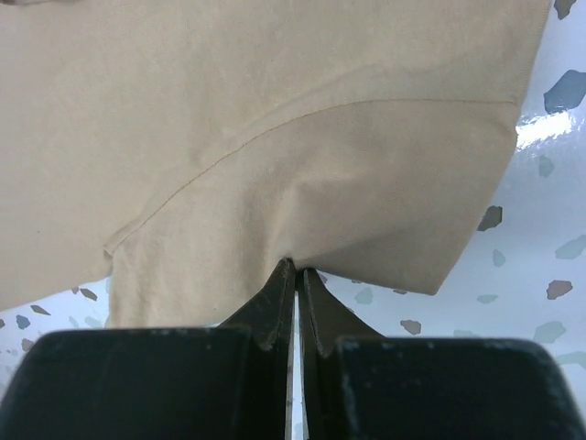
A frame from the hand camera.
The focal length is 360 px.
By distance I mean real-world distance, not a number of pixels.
Give me the direct distance from the spot at pixel column 451, row 89 to the spot at pixel column 146, row 166. A rough figure will do.
roughly 15 cm
How far away from the viewer does the spot at pixel column 146, row 166 sit? A rough figure will do.
roughly 19 cm
From the camera's point of view, is the spot at pixel column 518, row 331 more than 8 cm away?
yes
Checking: how far is the spot at pixel column 451, row 89 from my camera right now? A rough figure will do.
roughly 14 cm
Please compare the spot at pixel column 567, row 18 and the spot at pixel column 468, row 257 and say which is nearer to the camera.
the spot at pixel column 567, row 18
What's the camera's distance to the spot at pixel column 134, row 186? A rough figure will do.
roughly 20 cm
